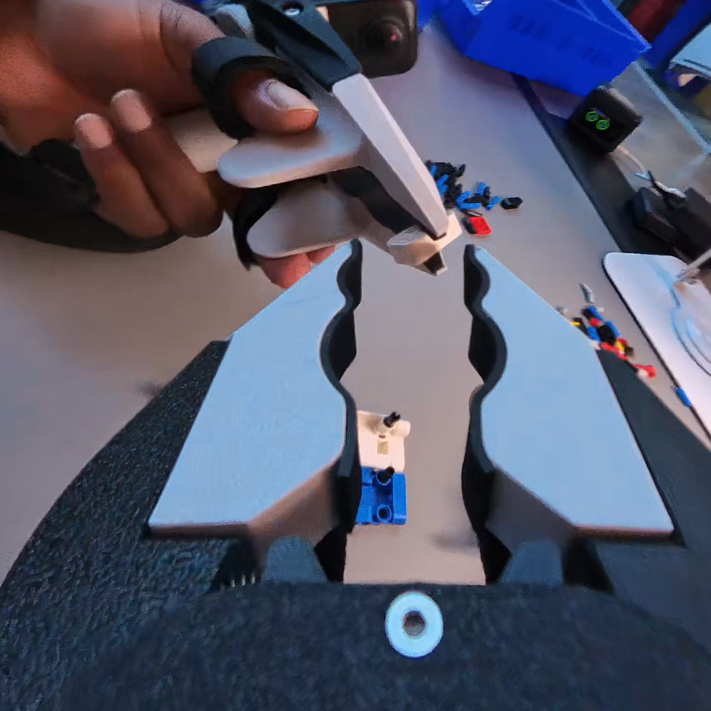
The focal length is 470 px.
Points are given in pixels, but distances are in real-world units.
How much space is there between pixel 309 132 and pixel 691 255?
0.551 meters

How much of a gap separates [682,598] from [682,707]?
0.013 m

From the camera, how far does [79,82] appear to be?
186mm

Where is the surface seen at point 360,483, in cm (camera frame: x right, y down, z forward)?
(0.2, 2.1, 8.5)

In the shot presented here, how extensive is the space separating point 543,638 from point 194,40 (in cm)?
19.9

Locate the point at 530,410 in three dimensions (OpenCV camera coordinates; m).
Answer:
(0.030, 0.009, 0.078)

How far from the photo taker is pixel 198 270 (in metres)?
0.262

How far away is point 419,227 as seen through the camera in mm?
154

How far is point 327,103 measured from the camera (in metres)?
0.159

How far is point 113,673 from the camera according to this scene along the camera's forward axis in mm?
54

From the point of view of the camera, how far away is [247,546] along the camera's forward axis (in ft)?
0.227

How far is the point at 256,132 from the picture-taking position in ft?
0.533

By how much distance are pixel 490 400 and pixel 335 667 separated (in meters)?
0.045

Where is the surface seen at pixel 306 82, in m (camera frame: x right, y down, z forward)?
(-0.017, -0.100, 0.164)

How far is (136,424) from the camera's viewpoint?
0.277 ft

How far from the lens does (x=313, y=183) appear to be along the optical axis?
19.8 cm
